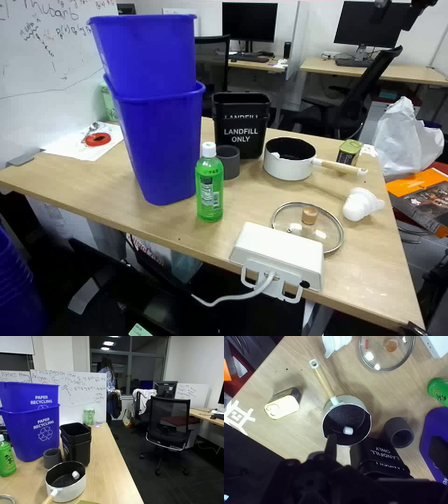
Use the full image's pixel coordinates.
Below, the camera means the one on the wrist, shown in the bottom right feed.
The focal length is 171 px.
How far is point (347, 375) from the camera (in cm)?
57.5
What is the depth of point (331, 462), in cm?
11.0
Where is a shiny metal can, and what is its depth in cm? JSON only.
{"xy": [283, 405], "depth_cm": 50.2}
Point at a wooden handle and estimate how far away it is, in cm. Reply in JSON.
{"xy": [324, 381], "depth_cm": 48.5}
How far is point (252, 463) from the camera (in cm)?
170.3
